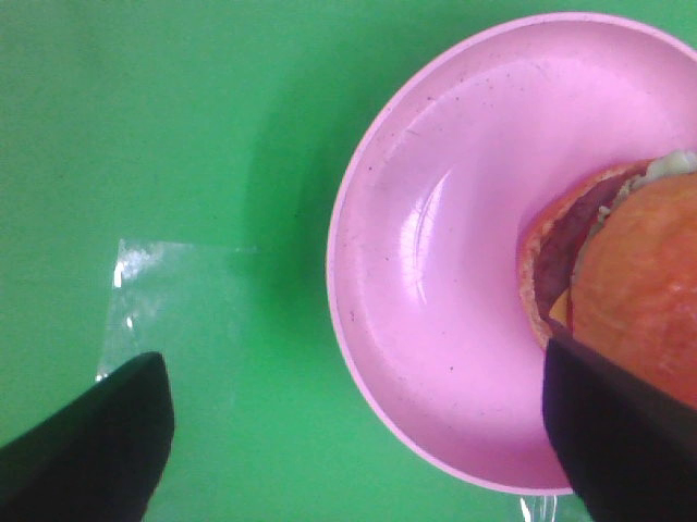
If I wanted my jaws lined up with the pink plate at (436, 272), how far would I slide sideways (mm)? right 42 mm
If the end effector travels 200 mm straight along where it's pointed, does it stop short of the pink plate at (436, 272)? no
